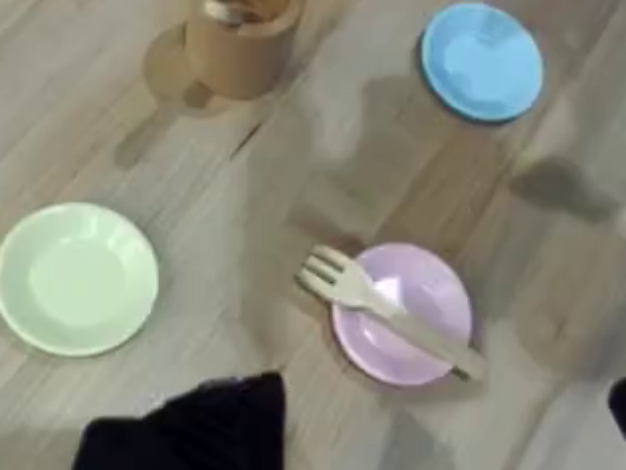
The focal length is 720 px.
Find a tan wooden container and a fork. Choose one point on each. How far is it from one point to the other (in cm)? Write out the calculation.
Tan wooden container: at (238, 52), depth ~ 37.0 cm
Fork: at (335, 278), depth ~ 37.9 cm
Offset across the image ~ 12.5 cm
Depth offset = 37.9 - 37.0 = 0.9 cm
Straight-line distance = sqrt(offset across the image**2 + depth offset**2) = sqrt(12.5**2 + 0.9**2) = 12.5 cm
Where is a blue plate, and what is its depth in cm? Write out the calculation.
Pixel: (480, 50)
Edge pixels: (435, 15), (528, 108)
Span in the image = sqrt((528 - 435)**2 + (108 - 15)**2) = 132 px
Physical span ~ 7.9 cm
Depth = focal length * physical span / span in the image = 720 * 7.9 / 132 = 43.1 cm
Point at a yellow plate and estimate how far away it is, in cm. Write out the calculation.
Pixel: (76, 264)
Edge pixels: (75, 205), (75, 355)
Span in the image = 355 - 205 = 150 px
Physical span ~ 7.8 cm
Depth = focal length * physical span / span in the image = 720 * 7.8 / 150 = 37.4 cm
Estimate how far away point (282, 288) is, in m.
0.391
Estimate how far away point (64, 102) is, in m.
0.389
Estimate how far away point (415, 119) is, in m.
0.432
